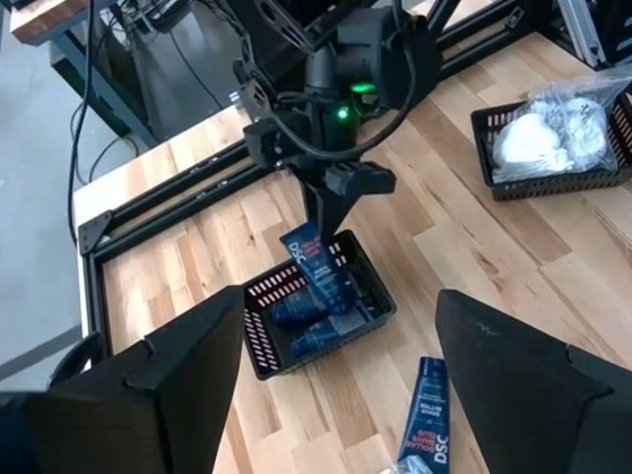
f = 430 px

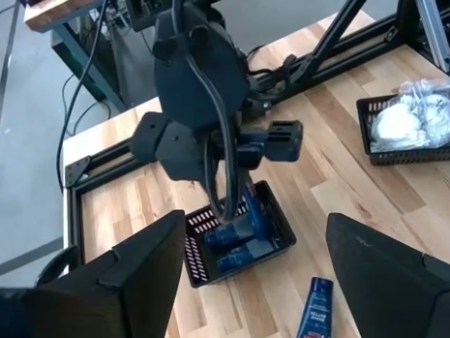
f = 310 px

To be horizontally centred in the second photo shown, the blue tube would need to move left.
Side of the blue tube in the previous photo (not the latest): right.
